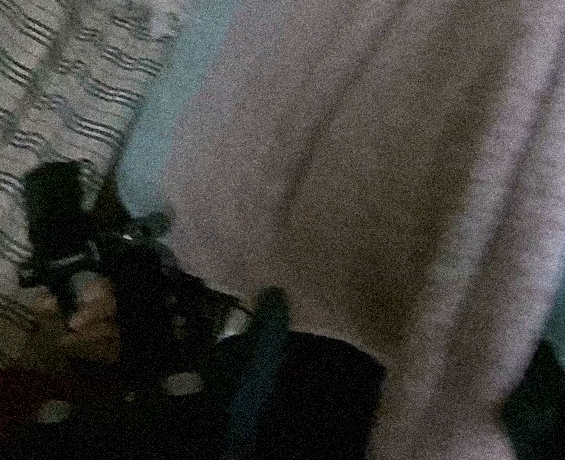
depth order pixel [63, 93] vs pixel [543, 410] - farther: pixel [63, 93]
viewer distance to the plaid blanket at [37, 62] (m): 0.659
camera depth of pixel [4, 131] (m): 0.626
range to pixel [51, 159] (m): 0.664
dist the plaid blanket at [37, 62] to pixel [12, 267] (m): 0.333
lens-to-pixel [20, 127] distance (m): 0.642
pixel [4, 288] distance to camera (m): 0.590
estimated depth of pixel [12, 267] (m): 0.602
